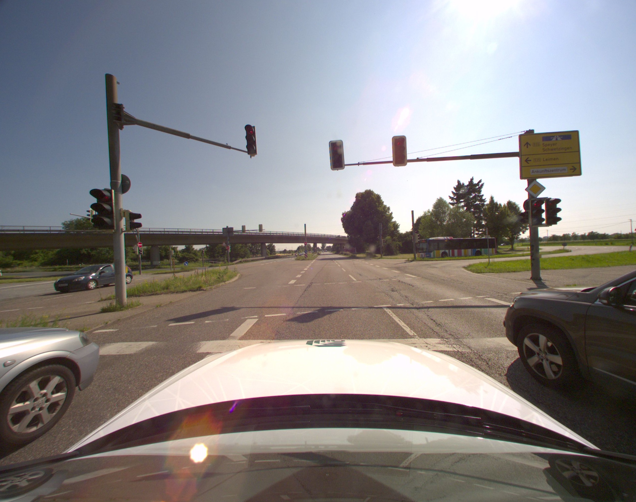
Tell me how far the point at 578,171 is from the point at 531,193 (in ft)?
6.96

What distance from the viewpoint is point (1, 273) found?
1865 inches

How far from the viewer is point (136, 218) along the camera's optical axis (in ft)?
23.2

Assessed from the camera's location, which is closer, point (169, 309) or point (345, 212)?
point (169, 309)

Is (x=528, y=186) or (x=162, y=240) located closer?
(x=528, y=186)

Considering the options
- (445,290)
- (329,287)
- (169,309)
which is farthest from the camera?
(329,287)

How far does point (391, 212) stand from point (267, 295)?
156 feet

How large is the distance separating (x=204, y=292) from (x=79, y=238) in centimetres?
4690

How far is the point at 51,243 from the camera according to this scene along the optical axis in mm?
38500

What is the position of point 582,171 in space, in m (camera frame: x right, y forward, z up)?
(11.36, 10.40, 3.36)

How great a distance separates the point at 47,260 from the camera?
219 ft

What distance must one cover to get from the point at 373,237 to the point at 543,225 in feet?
142

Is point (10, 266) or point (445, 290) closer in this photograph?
point (445, 290)

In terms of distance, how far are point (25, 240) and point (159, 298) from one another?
4790 centimetres

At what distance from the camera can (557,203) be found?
10.1m

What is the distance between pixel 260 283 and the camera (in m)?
11.7

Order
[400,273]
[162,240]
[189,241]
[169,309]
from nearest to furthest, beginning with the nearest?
[169,309]
[400,273]
[162,240]
[189,241]

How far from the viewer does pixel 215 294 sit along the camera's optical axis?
349 inches

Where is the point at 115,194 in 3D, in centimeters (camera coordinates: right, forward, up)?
(-594, 684, 156)

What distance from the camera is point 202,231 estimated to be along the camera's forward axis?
2105 inches

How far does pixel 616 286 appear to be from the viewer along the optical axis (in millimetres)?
2041

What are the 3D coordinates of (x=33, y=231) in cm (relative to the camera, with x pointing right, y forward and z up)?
(-4320, 3551, 276)

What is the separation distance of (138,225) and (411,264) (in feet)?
73.8
